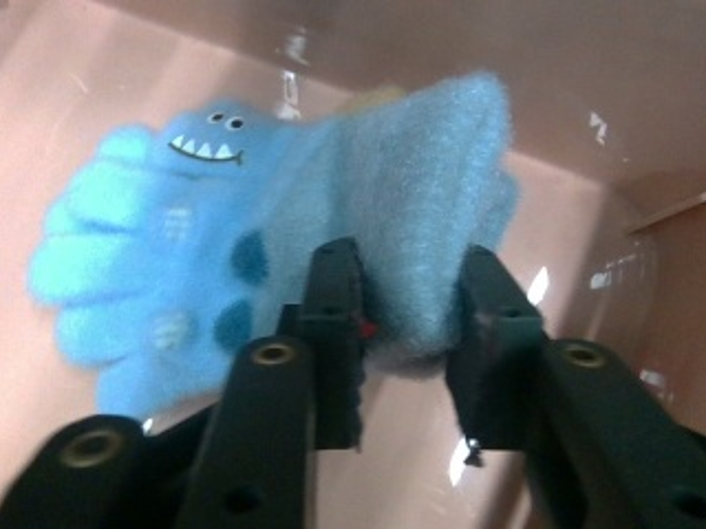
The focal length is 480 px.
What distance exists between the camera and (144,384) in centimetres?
11.2

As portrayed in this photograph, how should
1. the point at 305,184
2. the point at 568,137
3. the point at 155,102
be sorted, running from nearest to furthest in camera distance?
the point at 305,184, the point at 568,137, the point at 155,102

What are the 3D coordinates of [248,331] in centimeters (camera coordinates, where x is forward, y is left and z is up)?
(10.2, 2.2, -1.4)

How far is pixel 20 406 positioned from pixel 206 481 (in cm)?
13.9

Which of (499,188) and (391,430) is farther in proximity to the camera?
(391,430)

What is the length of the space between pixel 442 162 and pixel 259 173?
0.053 meters

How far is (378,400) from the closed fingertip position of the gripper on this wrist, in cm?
4.4

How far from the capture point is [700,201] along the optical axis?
124mm

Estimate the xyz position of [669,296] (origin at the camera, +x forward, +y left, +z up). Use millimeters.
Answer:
(134, -90, -9)

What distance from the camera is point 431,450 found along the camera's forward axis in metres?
0.140

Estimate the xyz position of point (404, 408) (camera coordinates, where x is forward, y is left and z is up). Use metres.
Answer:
(0.142, -0.015, -0.043)

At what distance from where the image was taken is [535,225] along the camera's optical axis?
0.479ft

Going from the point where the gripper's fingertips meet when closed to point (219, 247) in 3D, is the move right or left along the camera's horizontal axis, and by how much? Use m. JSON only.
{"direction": "left", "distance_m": 0.041}

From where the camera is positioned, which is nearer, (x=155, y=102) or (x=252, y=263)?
(x=252, y=263)

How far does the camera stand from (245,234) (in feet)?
0.357

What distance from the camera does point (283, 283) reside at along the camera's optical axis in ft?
0.329

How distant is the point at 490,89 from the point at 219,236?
0.067m

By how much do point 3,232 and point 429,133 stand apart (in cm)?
15.2

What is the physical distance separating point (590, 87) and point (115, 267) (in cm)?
12.2

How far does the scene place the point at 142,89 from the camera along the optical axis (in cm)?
16.3

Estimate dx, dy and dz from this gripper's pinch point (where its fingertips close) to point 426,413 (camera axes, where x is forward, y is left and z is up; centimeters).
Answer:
(2.8, -1.2, -3.6)

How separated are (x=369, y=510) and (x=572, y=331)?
7.9 cm

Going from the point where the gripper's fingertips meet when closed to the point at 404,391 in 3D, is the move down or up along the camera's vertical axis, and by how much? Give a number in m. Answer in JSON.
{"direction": "down", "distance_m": 0.030}

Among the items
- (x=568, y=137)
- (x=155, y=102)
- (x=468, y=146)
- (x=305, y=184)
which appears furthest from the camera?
(x=155, y=102)

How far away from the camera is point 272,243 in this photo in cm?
10.4

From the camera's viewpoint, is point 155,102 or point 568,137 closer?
point 568,137

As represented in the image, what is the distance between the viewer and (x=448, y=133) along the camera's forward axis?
83 mm
